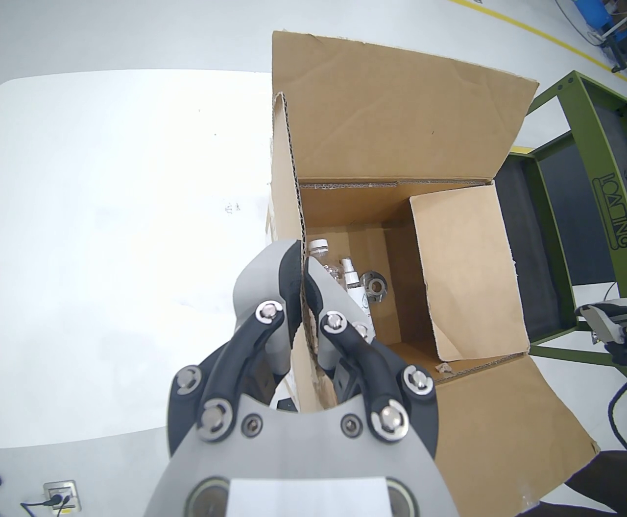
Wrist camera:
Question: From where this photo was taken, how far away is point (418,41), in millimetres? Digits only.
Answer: 1508

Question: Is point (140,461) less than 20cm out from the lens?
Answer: No

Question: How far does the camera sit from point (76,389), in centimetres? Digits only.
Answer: 29.7

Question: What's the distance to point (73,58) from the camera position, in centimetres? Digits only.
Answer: 94.6

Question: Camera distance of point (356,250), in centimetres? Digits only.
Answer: 40.0

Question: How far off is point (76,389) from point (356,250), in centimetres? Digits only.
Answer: 45.8

